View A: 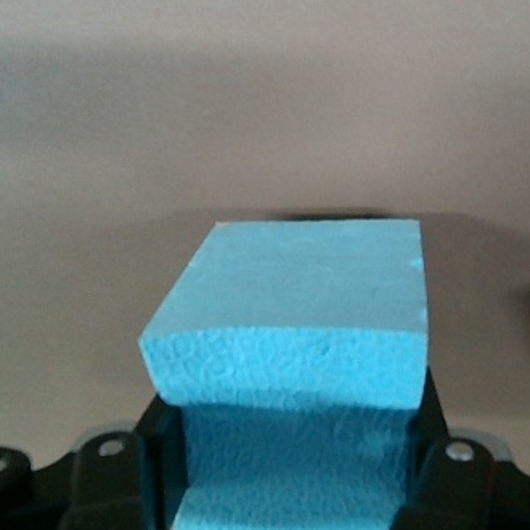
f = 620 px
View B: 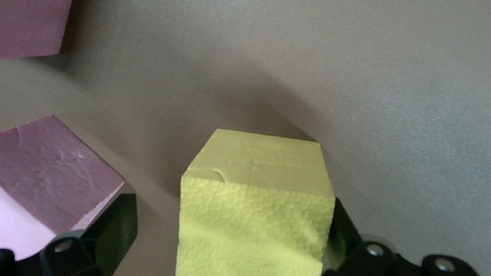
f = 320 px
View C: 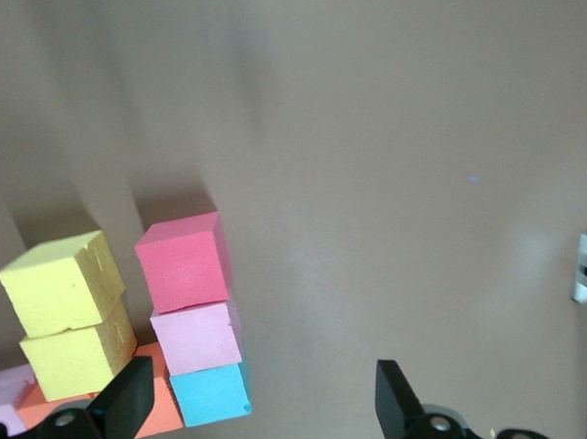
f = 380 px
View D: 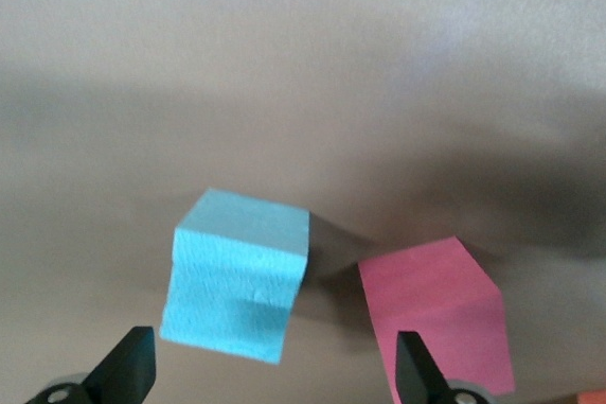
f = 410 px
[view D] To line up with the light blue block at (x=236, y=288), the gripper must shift left.
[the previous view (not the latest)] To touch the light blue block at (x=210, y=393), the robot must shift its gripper two inches to the left, four inches down and six inches forward.
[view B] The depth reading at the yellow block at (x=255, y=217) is five inches.
